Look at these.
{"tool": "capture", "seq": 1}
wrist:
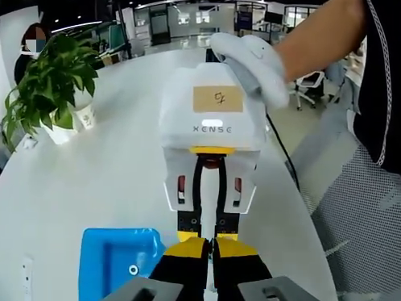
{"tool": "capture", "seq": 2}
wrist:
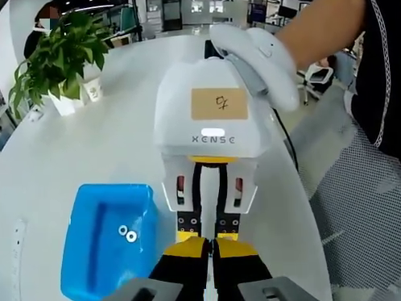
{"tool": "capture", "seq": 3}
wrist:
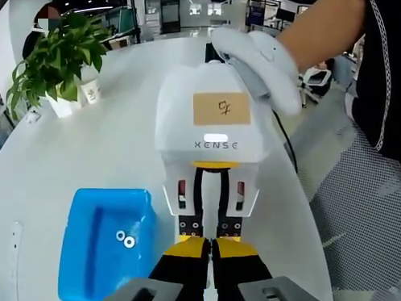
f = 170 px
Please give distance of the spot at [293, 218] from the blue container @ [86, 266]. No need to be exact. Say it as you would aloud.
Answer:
Thirty-two centimetres.
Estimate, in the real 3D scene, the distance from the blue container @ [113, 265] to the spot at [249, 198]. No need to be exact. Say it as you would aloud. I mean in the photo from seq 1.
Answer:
Twenty-three centimetres.
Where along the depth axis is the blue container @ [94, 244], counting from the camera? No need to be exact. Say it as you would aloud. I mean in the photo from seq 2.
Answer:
Nineteen centimetres.
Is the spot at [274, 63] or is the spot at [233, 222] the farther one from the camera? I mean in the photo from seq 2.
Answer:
The spot at [233, 222].
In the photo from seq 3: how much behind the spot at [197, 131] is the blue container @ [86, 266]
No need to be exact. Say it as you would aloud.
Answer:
Eight centimetres.
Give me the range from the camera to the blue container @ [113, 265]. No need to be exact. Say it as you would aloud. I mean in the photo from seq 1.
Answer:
Nineteen centimetres.
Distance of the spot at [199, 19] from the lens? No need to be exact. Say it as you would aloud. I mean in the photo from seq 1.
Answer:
Four hundred thirteen centimetres.
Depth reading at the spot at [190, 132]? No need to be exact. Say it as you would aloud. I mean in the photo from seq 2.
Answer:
Eight centimetres.
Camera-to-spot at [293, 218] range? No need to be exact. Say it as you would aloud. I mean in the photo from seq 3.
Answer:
Twenty-one centimetres.
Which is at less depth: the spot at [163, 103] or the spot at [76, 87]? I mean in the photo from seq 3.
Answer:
The spot at [163, 103].
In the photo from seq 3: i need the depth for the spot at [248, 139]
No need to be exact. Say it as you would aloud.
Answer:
Eight centimetres.
